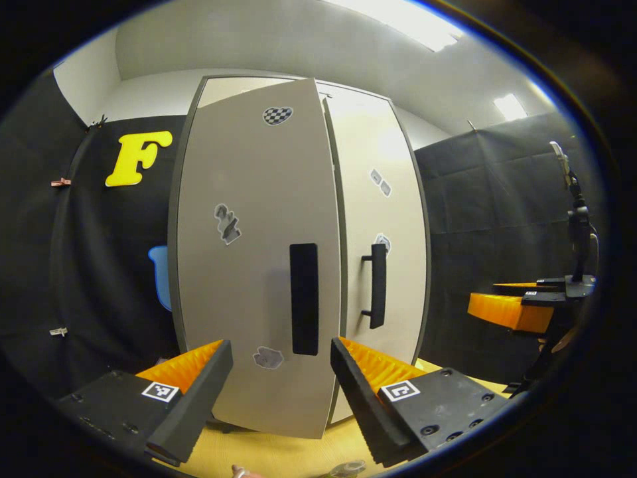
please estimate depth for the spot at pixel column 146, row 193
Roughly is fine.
63cm.

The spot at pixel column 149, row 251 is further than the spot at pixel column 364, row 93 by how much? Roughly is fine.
14cm.

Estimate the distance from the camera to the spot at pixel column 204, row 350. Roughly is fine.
11cm.

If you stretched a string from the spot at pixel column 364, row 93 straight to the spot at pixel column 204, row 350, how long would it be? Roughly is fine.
72cm.

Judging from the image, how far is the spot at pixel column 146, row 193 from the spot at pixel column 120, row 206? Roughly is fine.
13cm.

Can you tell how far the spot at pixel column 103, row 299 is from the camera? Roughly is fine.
48cm.

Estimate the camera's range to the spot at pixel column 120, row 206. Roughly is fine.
56cm.

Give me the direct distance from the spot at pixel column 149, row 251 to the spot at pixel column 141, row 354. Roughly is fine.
52cm.

